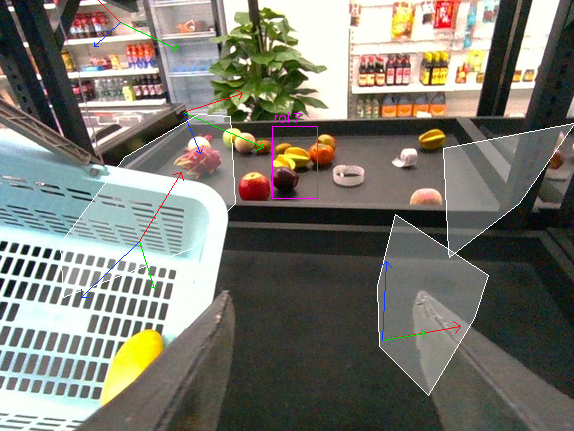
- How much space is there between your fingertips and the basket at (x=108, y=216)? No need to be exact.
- 0.37 m
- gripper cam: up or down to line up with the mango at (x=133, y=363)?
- Down
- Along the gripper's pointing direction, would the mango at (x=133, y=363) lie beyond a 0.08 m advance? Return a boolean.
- True
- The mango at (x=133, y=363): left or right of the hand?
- Left
